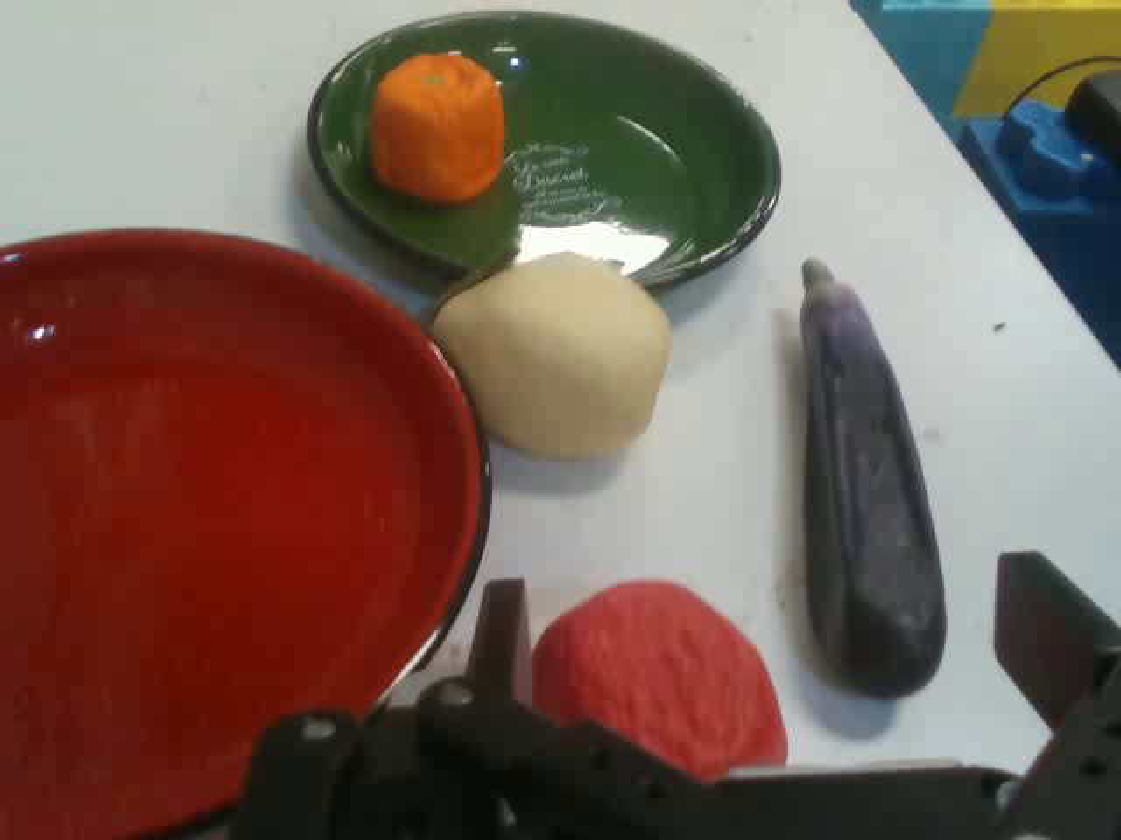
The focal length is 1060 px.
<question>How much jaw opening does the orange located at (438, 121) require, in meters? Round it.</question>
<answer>~0.06 meters</answer>
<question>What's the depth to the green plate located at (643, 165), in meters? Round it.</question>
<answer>~0.55 meters</answer>
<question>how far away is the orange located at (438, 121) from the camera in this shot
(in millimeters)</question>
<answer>~477 millimeters</answer>
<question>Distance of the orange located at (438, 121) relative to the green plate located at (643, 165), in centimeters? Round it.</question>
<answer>~12 centimeters</answer>
